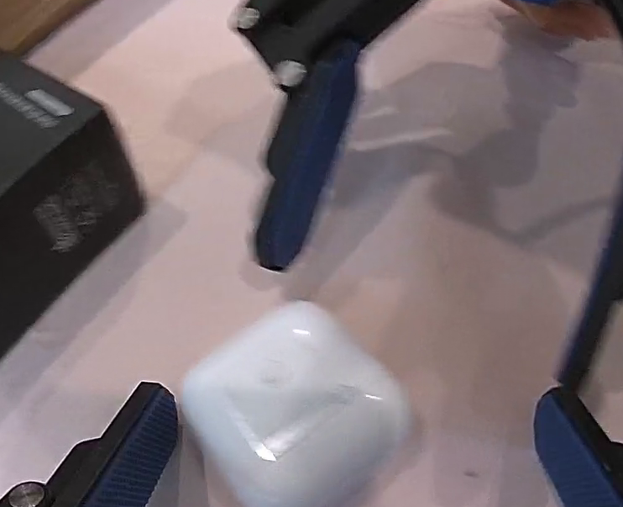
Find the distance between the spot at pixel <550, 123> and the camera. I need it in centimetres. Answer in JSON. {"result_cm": 17.6}
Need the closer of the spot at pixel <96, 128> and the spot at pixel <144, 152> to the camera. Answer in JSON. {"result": "spot at pixel <96, 128>"}
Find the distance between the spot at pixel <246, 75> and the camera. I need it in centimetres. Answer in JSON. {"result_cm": 19.0}
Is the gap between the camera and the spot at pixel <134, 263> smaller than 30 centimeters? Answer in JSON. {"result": true}
